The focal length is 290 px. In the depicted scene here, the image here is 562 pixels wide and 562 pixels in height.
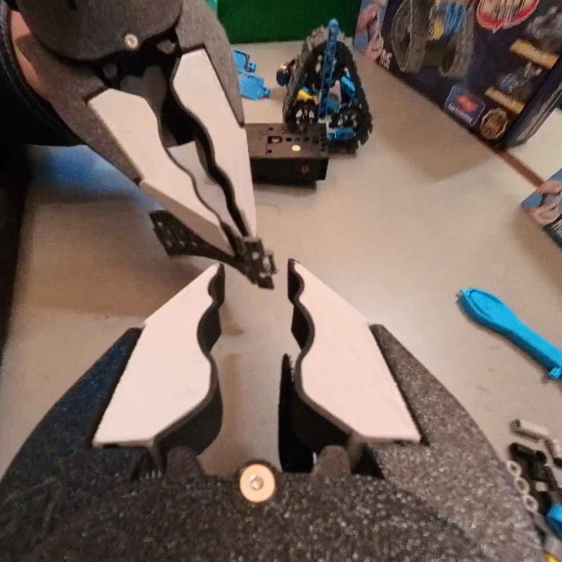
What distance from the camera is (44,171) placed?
26.8 cm

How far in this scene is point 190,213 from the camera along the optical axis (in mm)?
159

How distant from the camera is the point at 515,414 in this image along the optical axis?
0.636ft

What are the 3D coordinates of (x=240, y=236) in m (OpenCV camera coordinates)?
(-0.025, -0.025, 0.171)

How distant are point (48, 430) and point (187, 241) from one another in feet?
0.486

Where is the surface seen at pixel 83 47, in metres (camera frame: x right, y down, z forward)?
(-0.089, -0.104, 0.130)

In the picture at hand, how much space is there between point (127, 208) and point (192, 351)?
0.730 ft

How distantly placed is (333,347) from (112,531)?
6.3cm

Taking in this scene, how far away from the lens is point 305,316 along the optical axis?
99mm

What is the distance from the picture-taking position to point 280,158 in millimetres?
274

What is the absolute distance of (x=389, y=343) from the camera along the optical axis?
89mm

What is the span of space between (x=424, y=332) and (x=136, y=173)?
21.3 cm

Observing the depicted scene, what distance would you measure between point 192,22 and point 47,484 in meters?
0.194

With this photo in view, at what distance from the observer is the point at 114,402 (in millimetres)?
66

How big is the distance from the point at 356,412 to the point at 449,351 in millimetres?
179

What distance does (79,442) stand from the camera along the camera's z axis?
0.187ft

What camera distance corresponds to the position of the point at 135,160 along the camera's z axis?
0.476ft

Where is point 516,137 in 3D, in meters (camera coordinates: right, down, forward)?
(0.274, -0.167, 0.377)
